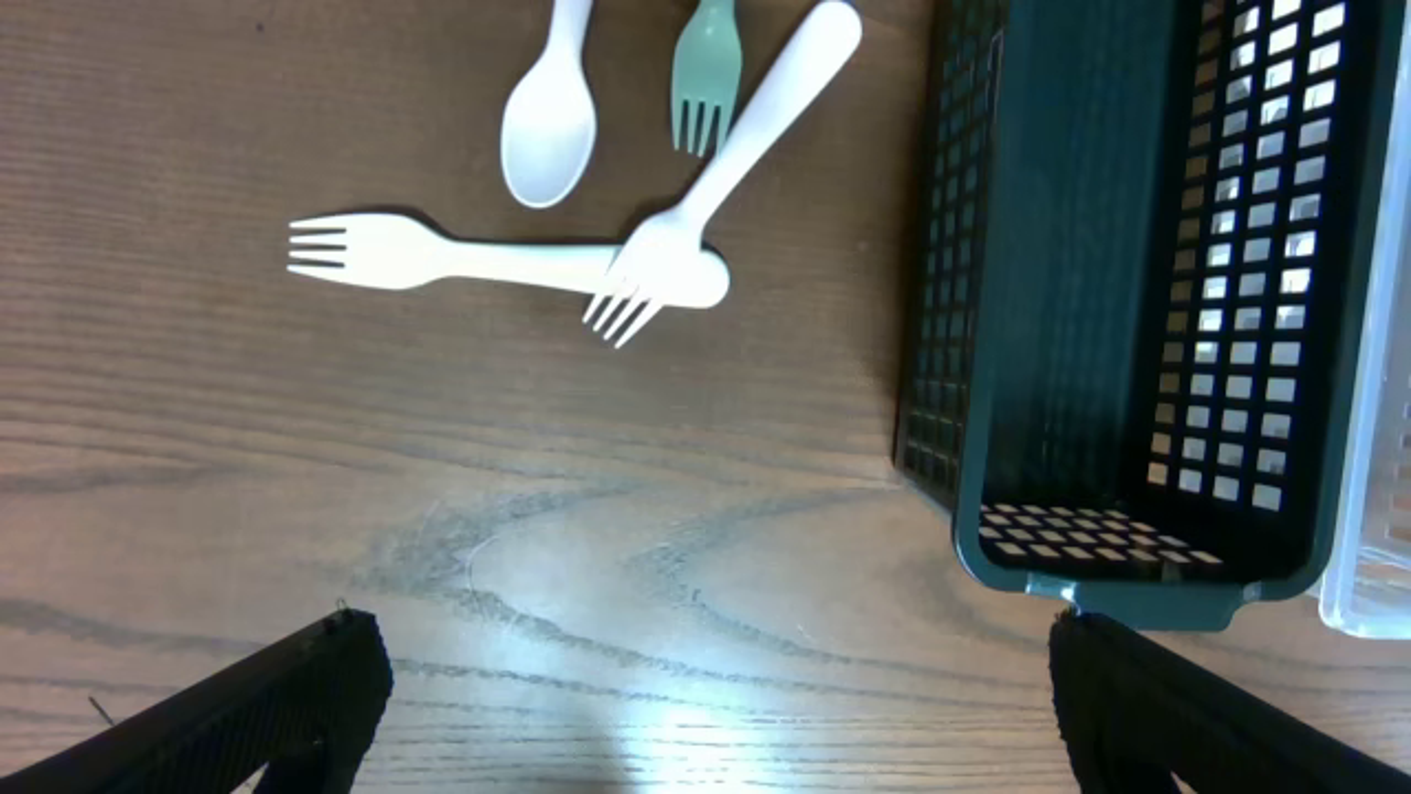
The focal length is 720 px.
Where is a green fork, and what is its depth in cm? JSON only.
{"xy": [708, 45], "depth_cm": 26.7}
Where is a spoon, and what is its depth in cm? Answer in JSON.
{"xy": [552, 117], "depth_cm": 25.8}
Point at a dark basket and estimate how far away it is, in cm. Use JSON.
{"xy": [1158, 129], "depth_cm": 29.7}
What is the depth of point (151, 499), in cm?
25.8
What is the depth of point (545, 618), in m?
0.28
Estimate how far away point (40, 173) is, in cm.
24.5
